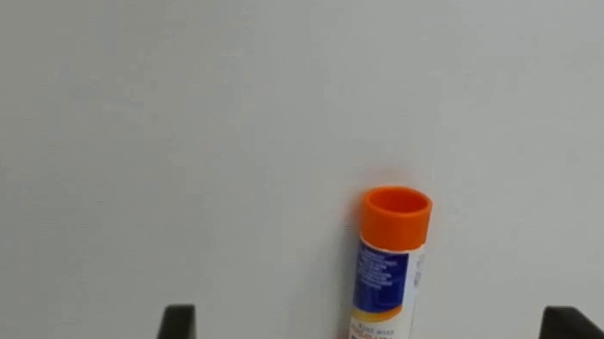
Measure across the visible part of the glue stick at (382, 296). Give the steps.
Real size ≈ 2.5 cm
Opposite edges: (354, 292), (415, 302)
Size in the image = √((415 − 354)² + (302 − 292)²) = 62 px
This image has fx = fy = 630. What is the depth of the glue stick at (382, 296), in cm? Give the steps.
Depth = focal length × real size / size in the image = 630 × 2.5 / 62 = 25.4 cm
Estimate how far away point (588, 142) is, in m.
0.264
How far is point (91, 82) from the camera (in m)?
0.230
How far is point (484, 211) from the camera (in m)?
0.276
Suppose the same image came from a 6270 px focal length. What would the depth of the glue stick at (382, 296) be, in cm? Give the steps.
Depth = focal length × real size / size in the image = 6270 × 2.5 / 62 = 252.8 cm
